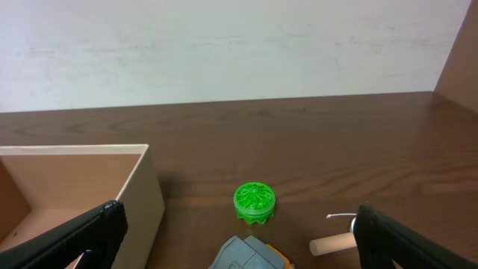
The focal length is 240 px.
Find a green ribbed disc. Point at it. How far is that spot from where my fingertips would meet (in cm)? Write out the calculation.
Where the fingertips would meet: pixel (236, 222), depth ≈ 9.5 cm
Green ribbed disc: pixel (255, 196), depth ≈ 29.7 cm
Ahead = object depth - fingertip depth = 29.7 - 9.5 = 20.2 cm
Right of the fingertips ≈ 2.3 cm
Down from the fingertips ≈ 4.3 cm
Total distance = sqrt(ahead^2 + right^2 + down^2) = sqrt(20.2^2 + 2.3^2 + 4.3^2) = 20.8 cm
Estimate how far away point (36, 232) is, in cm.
29.3
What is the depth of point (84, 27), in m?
0.515
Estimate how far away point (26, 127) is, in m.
0.531
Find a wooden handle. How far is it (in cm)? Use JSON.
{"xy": [336, 243], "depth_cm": 25.3}
